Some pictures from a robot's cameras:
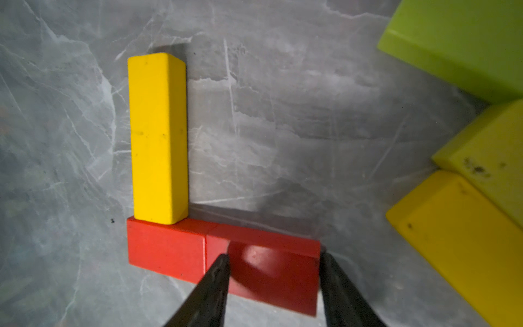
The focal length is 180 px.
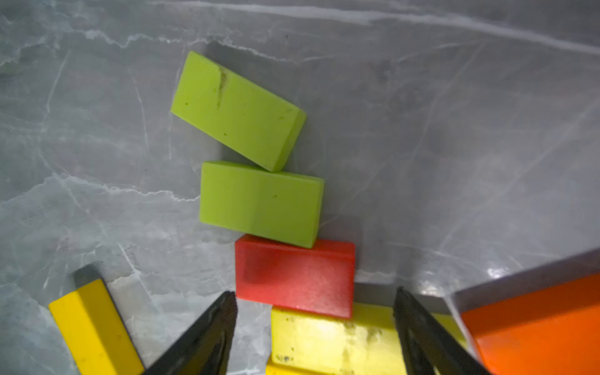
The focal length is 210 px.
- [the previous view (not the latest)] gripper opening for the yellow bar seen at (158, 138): 3.3 cm.
